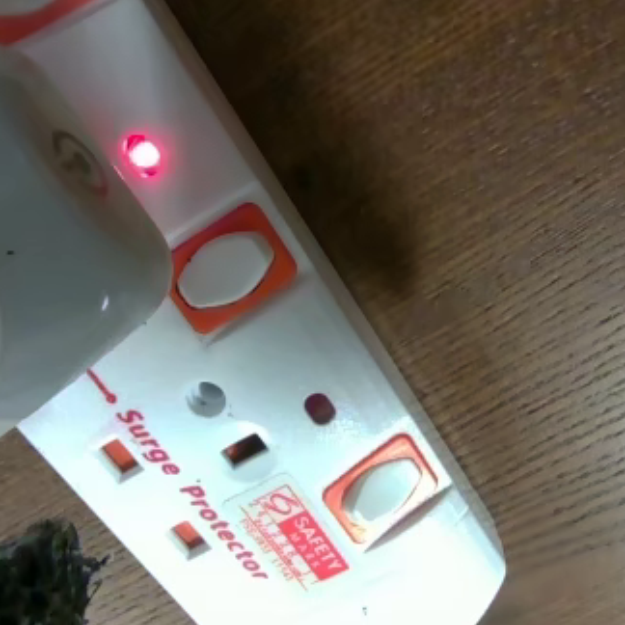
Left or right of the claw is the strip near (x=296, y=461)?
left
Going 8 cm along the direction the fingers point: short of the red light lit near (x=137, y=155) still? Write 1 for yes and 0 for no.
0
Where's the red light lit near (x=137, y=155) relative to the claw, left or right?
left
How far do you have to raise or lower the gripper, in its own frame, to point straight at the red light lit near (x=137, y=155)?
5.4 cm up
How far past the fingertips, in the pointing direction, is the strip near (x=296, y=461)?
around 2.9 cm
